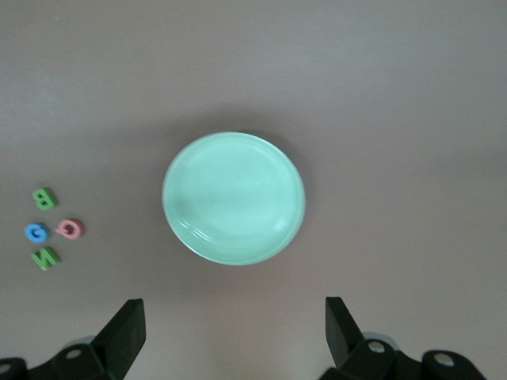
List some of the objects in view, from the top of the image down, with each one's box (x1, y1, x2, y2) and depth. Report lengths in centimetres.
- turquoise plate: [162, 132, 305, 265], 45.4 cm
- green letter: [32, 188, 57, 210], 46.0 cm
- green letter: [31, 247, 59, 270], 49.2 cm

